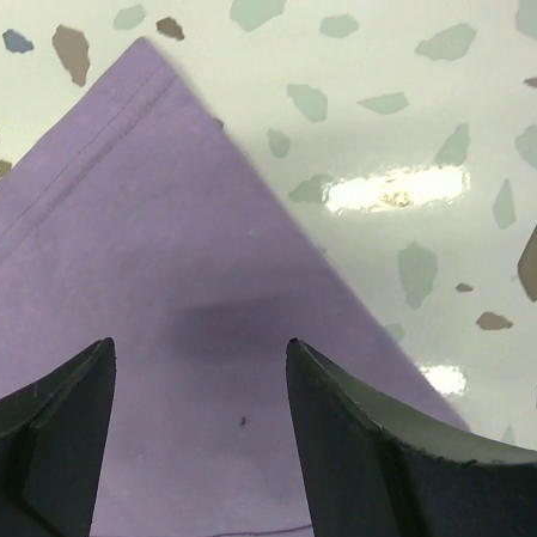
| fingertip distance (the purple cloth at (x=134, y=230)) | 5.3 cm |
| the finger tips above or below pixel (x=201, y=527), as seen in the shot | above |
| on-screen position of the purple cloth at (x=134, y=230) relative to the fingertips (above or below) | above |
